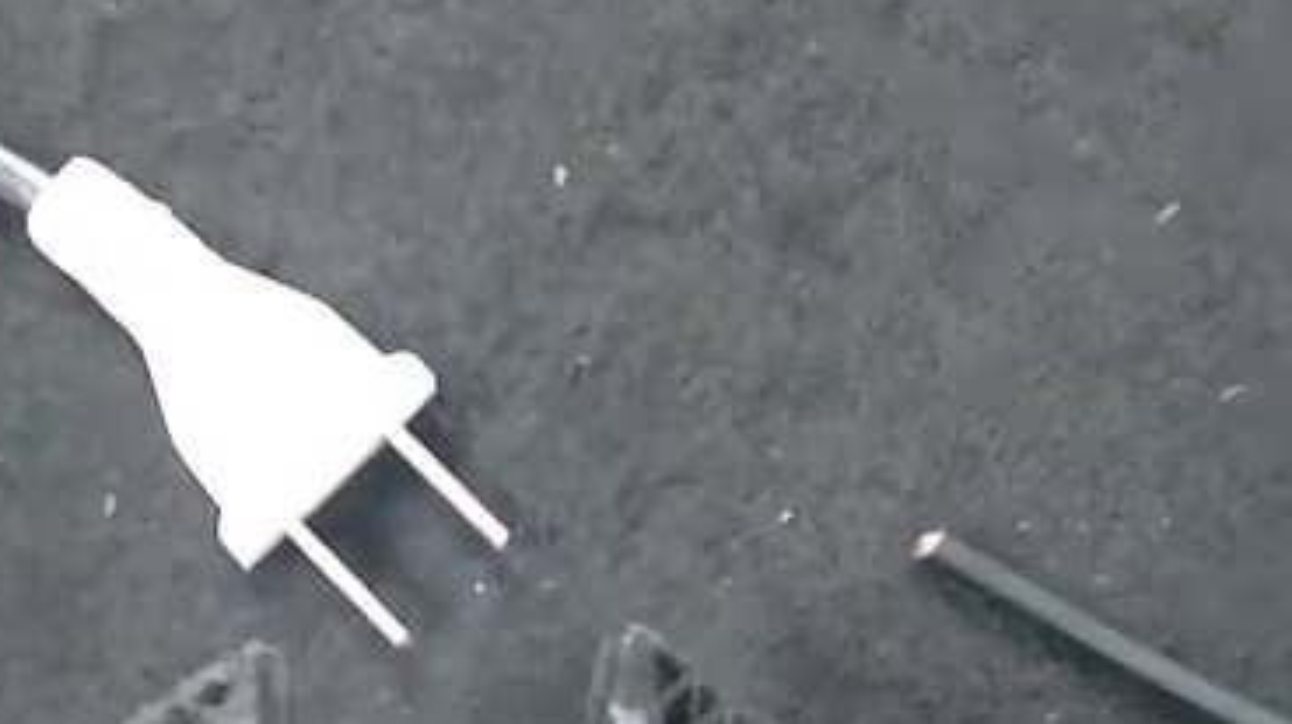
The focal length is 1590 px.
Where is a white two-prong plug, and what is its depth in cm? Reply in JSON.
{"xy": [278, 396], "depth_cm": 14.4}
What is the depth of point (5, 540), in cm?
15.3
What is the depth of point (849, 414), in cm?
15.2
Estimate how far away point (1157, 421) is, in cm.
15.2
